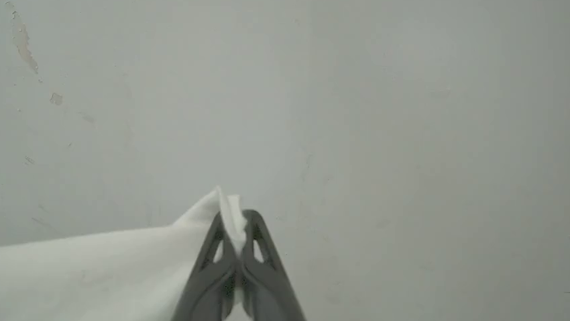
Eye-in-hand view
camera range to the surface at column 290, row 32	16.6 inches
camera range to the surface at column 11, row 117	16.1 inches
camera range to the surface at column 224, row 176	17.9 inches
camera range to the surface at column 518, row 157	19.0 inches
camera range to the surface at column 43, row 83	16.0 inches
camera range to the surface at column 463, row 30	17.2 inches
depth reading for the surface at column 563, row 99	18.4 inches
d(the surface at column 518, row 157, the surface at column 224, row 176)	15.7 inches
